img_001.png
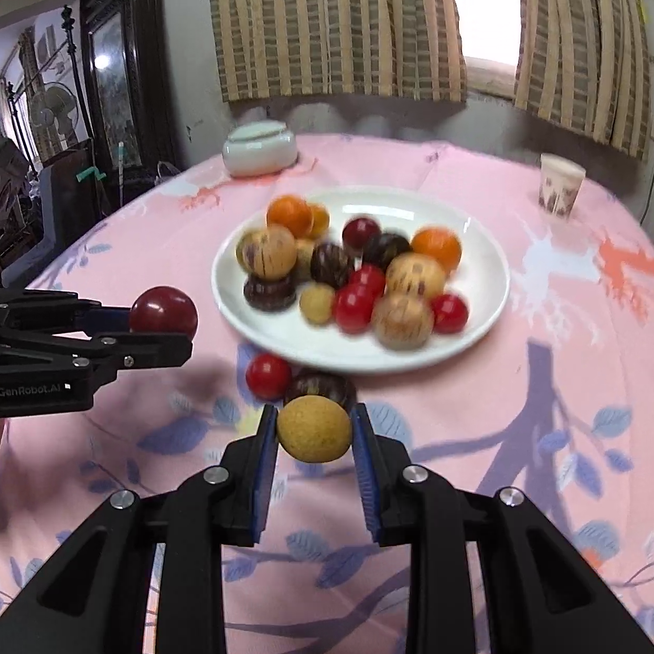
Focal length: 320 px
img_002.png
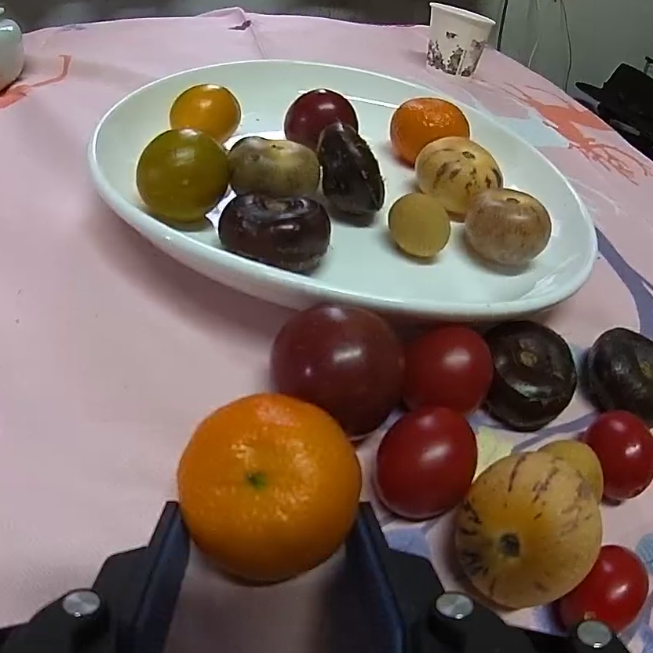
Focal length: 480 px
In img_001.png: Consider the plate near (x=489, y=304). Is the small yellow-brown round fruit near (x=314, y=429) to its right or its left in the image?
Left
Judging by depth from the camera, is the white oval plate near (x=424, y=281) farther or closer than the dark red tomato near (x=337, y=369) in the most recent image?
Farther
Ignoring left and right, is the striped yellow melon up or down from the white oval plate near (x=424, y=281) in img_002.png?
Down
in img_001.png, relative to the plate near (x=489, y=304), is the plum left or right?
Left
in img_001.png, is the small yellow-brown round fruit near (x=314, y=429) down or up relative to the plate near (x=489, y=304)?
Down
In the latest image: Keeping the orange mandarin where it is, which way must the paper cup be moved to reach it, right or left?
Left
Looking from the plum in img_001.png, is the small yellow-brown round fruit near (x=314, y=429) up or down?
Down
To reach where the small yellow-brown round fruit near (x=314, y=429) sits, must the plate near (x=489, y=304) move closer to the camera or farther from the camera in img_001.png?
Closer
